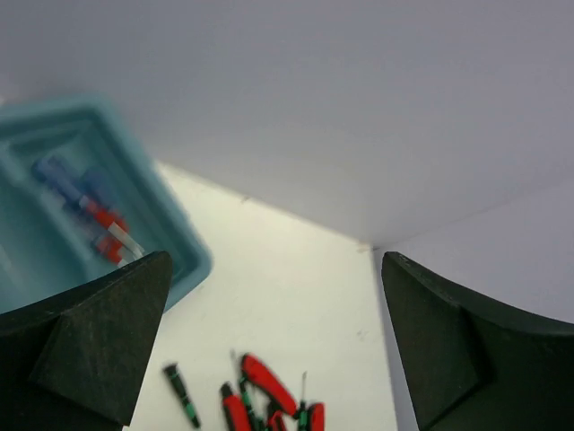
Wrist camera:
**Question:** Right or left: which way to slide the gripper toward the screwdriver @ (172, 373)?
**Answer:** left

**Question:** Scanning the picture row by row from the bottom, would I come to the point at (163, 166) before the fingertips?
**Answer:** no

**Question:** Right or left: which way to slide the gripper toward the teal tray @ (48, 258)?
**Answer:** left

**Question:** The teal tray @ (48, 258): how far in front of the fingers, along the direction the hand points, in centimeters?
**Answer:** 15.0 cm

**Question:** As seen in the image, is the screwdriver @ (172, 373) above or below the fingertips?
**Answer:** below

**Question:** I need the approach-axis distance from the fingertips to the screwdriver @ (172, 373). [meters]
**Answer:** 0.061 m

